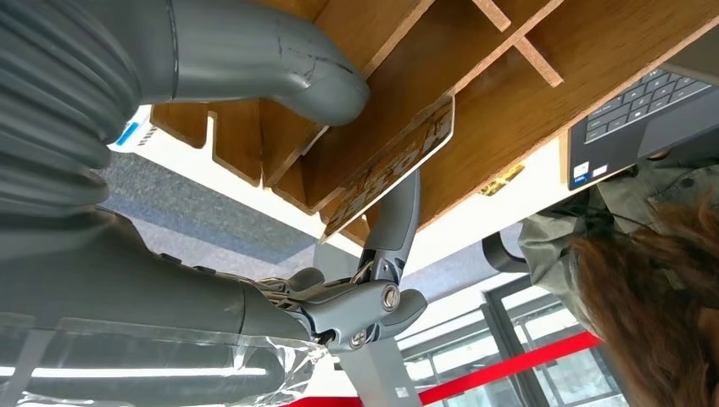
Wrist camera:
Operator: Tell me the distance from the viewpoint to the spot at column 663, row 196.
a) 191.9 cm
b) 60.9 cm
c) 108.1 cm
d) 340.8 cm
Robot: b
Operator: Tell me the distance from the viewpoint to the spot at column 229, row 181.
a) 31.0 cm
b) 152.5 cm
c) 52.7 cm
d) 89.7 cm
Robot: a
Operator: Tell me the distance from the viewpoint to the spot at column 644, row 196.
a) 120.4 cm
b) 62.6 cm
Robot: b
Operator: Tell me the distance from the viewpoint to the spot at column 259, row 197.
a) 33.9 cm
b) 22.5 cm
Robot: a
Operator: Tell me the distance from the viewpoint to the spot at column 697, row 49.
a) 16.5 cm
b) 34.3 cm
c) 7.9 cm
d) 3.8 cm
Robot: a
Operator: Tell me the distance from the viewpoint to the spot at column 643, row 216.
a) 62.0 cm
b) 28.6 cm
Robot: a
